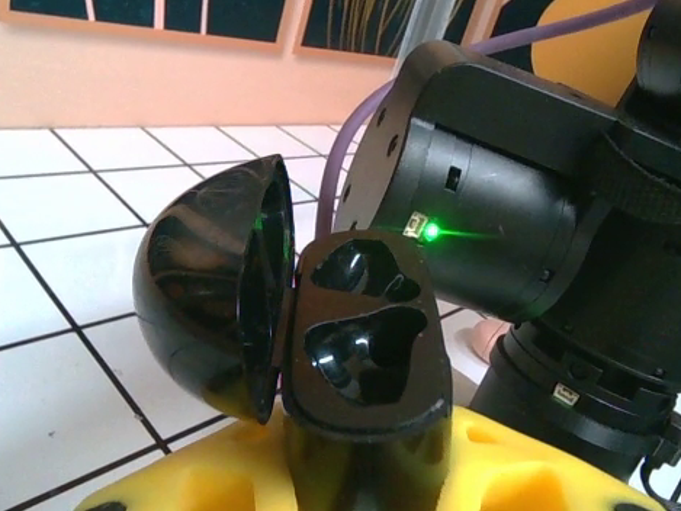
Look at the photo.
Question: Figure out whether point (317,324) or point (465,292) is nearer the camera.
Answer: point (317,324)

Question: Give me the difference in range between point (670,147) and point (227,478), the first being farther. Answer in cm.
Answer: 7.1 cm

Question: Could you check if point (108,373) is closer to the camera than 20 cm? (yes/no)
Answer: no

Question: please estimate depth for the black charging case located at (368,382)
Answer in cm.
Answer: 7.0 cm

Question: How far away from the viewer does point (305,283) sit? Answer in cm.
Answer: 8.1 cm

Question: I'd like the distance from the camera to point (219,508). Answer in cm.
Answer: 7.2 cm

